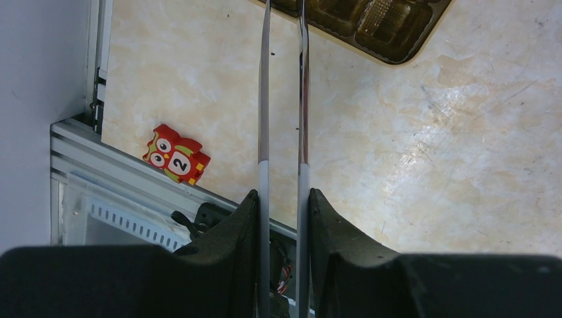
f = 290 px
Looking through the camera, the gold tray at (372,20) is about 24.3 centimeters away.
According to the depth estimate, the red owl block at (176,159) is 33.0 centimeters from the camera.
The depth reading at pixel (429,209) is 32.5 centimeters.
